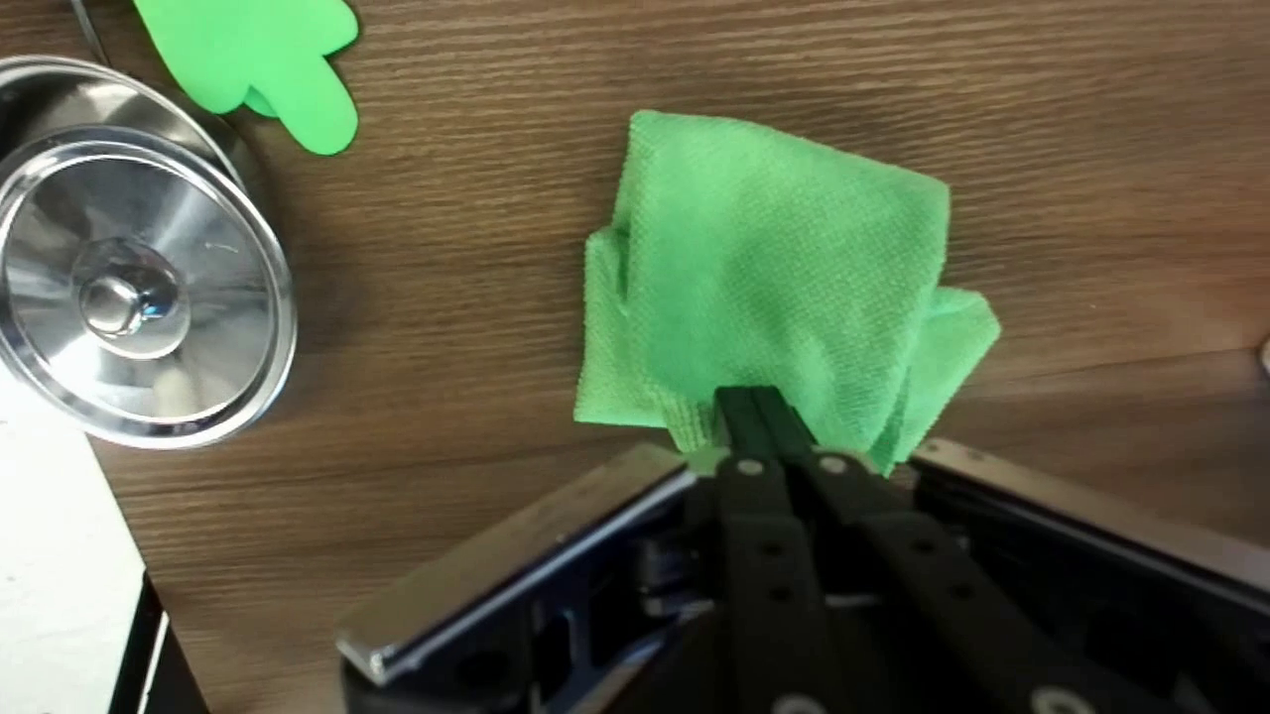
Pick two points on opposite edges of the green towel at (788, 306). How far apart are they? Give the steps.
Real size ≈ 12.3 cm
Edges: (586, 248), (977, 361)
Size in pixels = √((977 − 586)² + (361 − 248)²) = 407 px
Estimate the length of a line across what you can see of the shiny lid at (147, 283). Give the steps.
Real size ≈ 9.9 cm
Edges: (147, 134), (147, 446)
Size in pixels = 446 − 134 = 312 px
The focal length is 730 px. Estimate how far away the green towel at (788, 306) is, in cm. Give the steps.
Distance = focal length × real size ÷ size in pixels = 730 × 12.3 ÷ 407 = 22.1 cm
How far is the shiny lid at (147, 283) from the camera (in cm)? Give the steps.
Distance = focal length × real size ÷ size in pixels = 730 × 9.9 ÷ 312 = 23.2 cm
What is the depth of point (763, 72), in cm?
22.4
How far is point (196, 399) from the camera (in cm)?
23.2
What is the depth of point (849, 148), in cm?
23.3
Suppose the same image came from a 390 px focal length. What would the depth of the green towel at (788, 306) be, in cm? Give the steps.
Distance = focal length × real size ÷ size in pixels = 390 × 12.3 ÷ 407 = 11.8 cm
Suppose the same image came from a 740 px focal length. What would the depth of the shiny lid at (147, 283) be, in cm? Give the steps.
Distance = focal length × real size ÷ size in pixels = 740 × 9.9 ÷ 312 = 23.5 cm
